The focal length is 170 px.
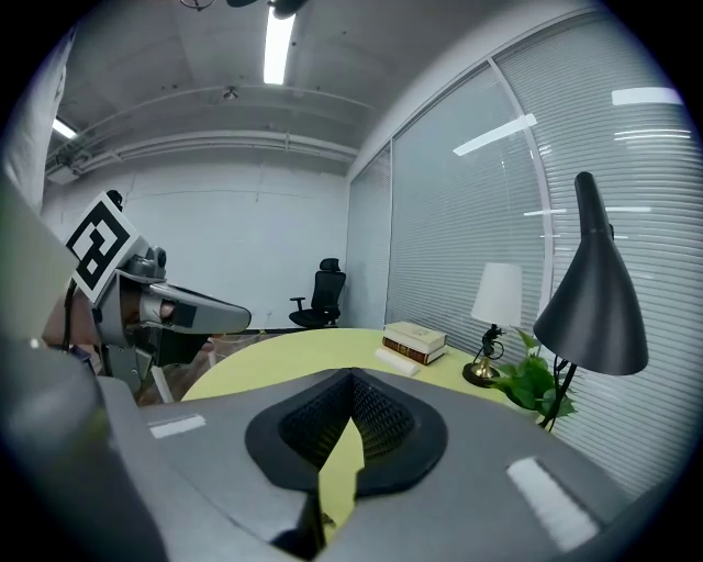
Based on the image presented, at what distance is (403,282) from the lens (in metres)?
1.22

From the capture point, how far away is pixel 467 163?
67.9cm

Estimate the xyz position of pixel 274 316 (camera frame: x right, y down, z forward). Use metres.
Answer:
(-1.159, 0.508, 2.332)

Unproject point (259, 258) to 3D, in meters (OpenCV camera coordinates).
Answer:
(-1.306, -0.350, 2.180)

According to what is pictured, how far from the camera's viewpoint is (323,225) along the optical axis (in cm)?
243.6

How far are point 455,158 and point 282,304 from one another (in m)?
2.53

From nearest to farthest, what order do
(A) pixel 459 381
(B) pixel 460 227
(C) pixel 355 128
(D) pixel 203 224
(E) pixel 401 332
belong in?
1. (A) pixel 459 381
2. (E) pixel 401 332
3. (B) pixel 460 227
4. (D) pixel 203 224
5. (C) pixel 355 128

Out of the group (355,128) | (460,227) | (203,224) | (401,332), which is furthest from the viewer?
(355,128)

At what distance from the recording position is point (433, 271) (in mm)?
957

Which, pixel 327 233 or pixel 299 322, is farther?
pixel 327 233

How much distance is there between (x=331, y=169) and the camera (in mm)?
2394

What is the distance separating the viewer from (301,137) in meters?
1.68

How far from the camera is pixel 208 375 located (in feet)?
1.19

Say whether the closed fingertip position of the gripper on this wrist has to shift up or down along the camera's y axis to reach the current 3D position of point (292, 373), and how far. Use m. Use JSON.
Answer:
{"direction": "down", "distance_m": 0.230}

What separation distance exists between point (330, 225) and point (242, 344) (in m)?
2.11

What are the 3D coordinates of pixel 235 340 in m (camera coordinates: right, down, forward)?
(-1.586, 0.796, 1.938)

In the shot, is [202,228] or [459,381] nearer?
[459,381]

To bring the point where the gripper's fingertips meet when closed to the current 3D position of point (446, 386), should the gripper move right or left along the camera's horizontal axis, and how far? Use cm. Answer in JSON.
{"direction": "right", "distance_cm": 29.5}

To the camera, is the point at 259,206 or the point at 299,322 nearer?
the point at 299,322

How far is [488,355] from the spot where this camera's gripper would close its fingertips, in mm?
546

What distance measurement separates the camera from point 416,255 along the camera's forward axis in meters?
1.10

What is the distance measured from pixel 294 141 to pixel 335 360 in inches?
97.97

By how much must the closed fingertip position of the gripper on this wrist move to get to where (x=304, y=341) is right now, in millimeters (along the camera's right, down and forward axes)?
(-197, 207, 586)

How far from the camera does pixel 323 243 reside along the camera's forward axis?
2460 millimetres

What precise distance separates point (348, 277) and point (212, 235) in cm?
206.5

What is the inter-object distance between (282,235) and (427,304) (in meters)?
2.11

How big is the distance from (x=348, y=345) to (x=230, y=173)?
2854 millimetres
